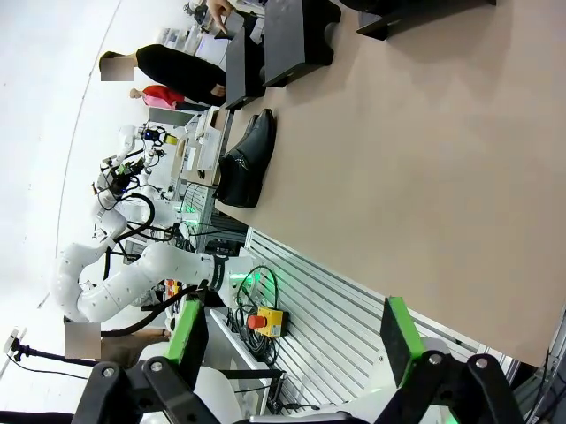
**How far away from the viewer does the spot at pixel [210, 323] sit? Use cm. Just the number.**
126

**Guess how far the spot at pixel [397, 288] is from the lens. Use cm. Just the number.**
38

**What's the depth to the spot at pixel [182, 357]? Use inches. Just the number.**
4

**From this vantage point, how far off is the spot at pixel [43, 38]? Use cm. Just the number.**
352

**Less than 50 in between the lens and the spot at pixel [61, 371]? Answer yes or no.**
no

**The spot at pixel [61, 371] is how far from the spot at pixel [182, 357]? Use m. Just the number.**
3.55

